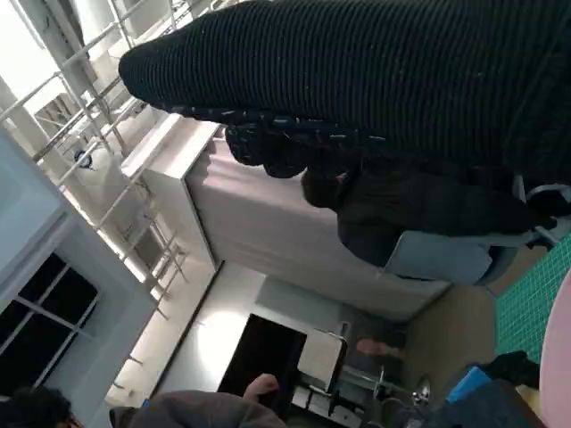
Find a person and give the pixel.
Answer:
(419, 215)

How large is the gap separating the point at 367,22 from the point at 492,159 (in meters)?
0.031

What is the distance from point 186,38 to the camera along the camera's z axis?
0.237 feet

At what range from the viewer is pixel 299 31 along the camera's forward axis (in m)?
0.062

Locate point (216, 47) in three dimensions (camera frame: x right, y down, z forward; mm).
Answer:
(-13, -32, 69)

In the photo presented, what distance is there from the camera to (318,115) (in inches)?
2.59

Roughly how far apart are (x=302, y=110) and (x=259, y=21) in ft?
0.059

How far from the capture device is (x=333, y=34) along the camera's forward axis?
0.198 ft

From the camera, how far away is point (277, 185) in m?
2.216

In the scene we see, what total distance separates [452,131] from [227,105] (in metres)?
0.043

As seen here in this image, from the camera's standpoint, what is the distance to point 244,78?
68 mm

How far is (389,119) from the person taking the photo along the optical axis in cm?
6.1

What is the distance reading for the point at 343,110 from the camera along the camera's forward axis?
2.50 inches

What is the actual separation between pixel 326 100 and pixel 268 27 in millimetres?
17

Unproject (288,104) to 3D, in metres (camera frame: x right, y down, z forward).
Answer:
(0.001, -0.020, 0.067)
